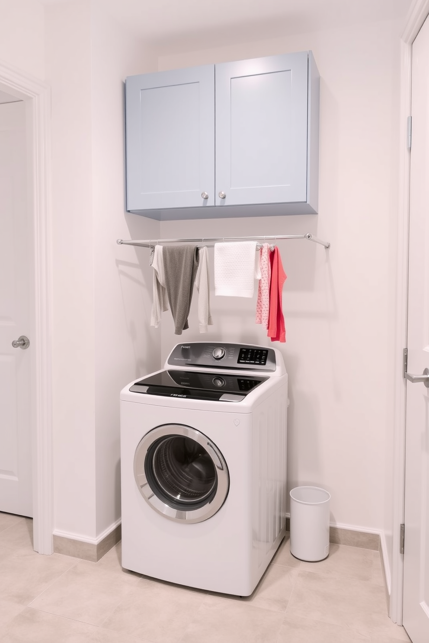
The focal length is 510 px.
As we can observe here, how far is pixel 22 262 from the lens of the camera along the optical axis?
8.82 feet

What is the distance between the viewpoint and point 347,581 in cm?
223

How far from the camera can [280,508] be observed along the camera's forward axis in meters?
2.52

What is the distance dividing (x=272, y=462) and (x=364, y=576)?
2.14ft

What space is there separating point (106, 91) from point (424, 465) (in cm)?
205

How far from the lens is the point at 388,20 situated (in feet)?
7.69

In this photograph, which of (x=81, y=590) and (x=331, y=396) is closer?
(x=81, y=590)

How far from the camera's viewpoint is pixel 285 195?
224cm

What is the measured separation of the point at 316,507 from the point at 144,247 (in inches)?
61.9

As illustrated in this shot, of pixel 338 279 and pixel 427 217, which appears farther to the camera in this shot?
pixel 338 279

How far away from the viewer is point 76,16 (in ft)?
7.26

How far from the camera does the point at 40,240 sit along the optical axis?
2.31m

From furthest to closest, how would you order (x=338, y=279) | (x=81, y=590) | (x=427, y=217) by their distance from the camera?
1. (x=338, y=279)
2. (x=81, y=590)
3. (x=427, y=217)

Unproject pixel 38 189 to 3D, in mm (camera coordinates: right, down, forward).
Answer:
(-798, -602, 2297)

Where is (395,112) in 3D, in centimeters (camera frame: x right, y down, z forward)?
(79, -91, 221)

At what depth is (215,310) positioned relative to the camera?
2.79 metres

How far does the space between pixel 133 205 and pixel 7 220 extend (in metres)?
0.75

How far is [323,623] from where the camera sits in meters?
1.94

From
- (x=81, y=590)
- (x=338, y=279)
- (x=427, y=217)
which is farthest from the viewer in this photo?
(x=338, y=279)

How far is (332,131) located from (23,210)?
1.63 metres

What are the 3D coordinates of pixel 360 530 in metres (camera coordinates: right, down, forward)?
(0.74, 1.05, 2.55)

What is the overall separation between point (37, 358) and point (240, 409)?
3.36 ft

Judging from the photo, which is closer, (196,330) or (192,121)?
(192,121)
